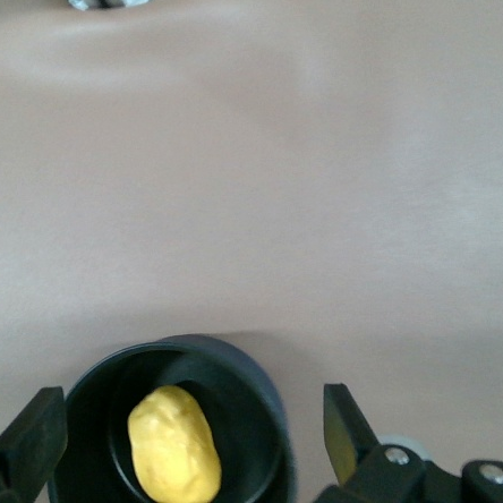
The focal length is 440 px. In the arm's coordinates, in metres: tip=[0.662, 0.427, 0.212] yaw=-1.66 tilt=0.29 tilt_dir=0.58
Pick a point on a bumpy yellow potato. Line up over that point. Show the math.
Bumpy yellow potato: at (177, 462)
Spot straight below the gripper: (254, 330)
Gap right in the image ≈ -0.050 m
Gap up in the image ≈ -0.088 m
Image right, in the arm's axes = (cos(yaw), sin(yaw)) = (cos(-1.66), sin(-1.66)) = (-0.089, -0.996)
Image up, in the arm's axes = (-sin(yaw), cos(yaw)) = (0.996, -0.089)
Move = gap right × image right + gap up × image up = -0.050 × (-0.089, -0.996) + (-0.088) × (0.996, -0.089) = (-0.083, 0.058) m
Target = tip + move = (0.662, 0.427) + (-0.083, 0.058) = (0.579, 0.485) m
Distance to move = √((-0.083)² + 0.058²) = 0.101 m
Already lined up (within 0.02 m)? 0.101 ≥ 0.02, so no
